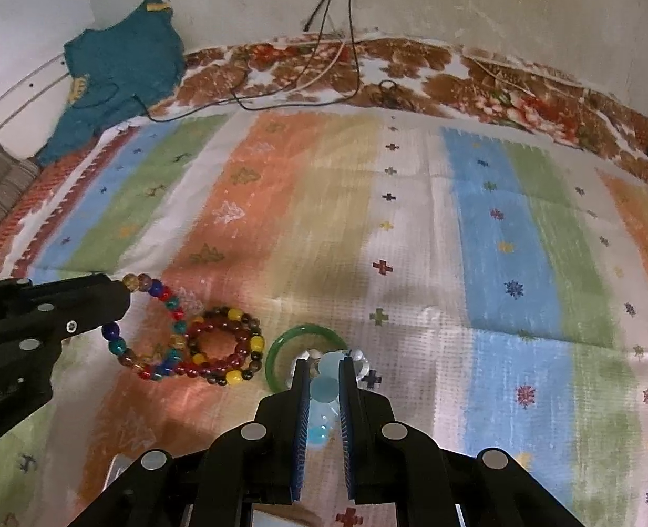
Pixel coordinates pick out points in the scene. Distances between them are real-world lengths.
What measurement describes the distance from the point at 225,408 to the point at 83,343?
7.28 inches

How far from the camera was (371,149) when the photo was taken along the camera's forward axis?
447 mm

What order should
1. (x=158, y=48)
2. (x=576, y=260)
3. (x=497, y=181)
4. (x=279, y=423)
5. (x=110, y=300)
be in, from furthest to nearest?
(x=158, y=48), (x=497, y=181), (x=576, y=260), (x=110, y=300), (x=279, y=423)

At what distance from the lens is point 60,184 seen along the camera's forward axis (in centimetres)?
49.2

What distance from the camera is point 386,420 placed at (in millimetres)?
81

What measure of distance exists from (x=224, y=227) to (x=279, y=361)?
0.586ft

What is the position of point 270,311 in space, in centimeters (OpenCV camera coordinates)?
(-4.9, 4.3, 29.0)

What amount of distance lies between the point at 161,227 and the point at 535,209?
0.49 metres

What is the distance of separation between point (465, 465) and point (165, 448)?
9.63 inches

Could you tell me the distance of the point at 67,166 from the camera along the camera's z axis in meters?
0.54

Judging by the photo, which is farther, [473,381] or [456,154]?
[456,154]

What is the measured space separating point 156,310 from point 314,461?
0.688 feet

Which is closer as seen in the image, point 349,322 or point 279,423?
point 279,423

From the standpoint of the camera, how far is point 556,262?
0.31 metres

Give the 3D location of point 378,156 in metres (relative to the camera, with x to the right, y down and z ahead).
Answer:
(0.075, -0.152, 0.436)

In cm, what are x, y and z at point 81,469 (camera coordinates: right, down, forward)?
(-21.8, 17.4, 18.0)

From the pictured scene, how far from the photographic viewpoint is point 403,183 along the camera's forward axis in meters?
0.40

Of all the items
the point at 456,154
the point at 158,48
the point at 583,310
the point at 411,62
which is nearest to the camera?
the point at 583,310

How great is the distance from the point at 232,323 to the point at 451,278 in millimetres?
215

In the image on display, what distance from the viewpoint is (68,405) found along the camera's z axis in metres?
0.22

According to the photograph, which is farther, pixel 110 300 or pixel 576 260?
pixel 576 260

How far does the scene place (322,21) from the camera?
69.9 centimetres

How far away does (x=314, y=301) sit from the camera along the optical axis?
292 mm
